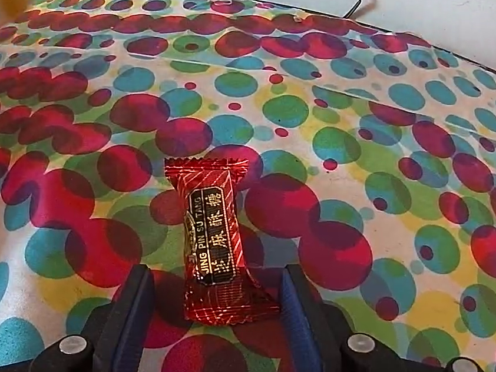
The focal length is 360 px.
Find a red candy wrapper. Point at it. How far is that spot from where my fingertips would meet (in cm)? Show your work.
Where the fingertips would meet: at (218, 283), depth: about 12.9 cm
Red candy wrapper: at (217, 244), depth: about 11.8 cm
Forward = object depth - fingertip depth = 11.8 - 12.9 = -1.1 cm
Right of the fingertips: about -0.1 cm
Down from the fingertips: about -1.7 cm
Total distance = sqrt(forward^2 + right^2 + down^2) = sqrt((-1.1)^2 + (-0.1)^2 + (-1.7)^2) = 2.0 cm
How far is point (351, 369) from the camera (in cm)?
6.8
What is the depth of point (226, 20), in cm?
25.2
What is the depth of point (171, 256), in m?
0.135
